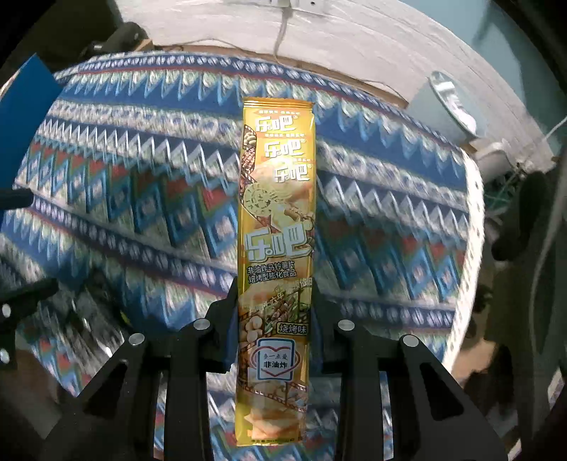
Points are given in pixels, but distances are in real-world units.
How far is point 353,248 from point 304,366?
0.116m

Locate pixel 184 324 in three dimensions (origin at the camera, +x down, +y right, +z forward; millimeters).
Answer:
(77, -74, 156)

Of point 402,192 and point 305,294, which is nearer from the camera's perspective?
point 305,294

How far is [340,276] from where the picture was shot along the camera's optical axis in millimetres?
173

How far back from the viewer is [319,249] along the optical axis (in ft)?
0.580

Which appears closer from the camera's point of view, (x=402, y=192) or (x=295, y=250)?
(x=295, y=250)

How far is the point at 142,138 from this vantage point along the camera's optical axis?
0.177 metres

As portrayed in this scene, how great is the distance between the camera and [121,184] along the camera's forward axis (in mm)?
171

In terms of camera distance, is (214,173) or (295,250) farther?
(214,173)

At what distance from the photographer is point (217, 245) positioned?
17.3 cm

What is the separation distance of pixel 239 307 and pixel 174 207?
0.402 feet

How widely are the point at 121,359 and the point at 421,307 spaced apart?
0.216 m

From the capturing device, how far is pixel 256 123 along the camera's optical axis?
0.102 m

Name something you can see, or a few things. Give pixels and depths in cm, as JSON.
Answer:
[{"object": "patterned tablecloth", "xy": [124, 198], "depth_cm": 16.9}, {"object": "long gold snack pack", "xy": [276, 227], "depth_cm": 9.1}]

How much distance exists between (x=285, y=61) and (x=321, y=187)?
2.443ft

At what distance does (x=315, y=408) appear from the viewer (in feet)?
0.472

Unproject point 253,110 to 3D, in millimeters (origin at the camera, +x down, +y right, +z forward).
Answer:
(-63, -11, 104)

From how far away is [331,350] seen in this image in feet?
0.211
